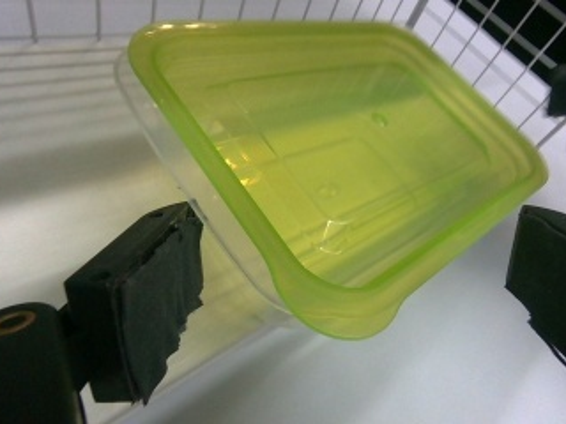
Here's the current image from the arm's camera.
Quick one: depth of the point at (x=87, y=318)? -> Somewhere near 6.5 centimetres.
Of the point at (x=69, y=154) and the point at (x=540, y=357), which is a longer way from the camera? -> The point at (x=540, y=357) is farther.
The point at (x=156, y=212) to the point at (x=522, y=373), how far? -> I'd say 17.8 centimetres.
